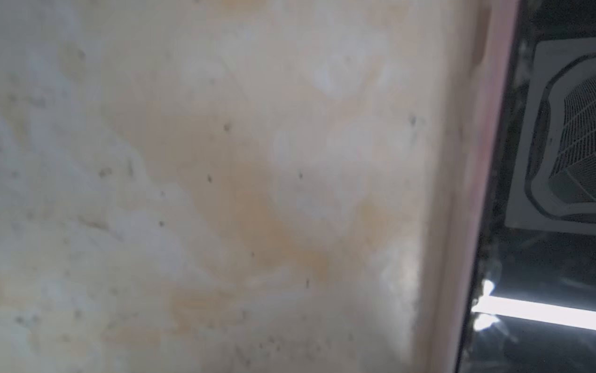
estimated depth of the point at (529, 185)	76 mm
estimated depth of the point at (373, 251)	79 mm
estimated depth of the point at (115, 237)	77 mm
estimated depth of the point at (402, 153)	75 mm
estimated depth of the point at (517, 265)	80 mm
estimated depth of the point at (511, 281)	81 mm
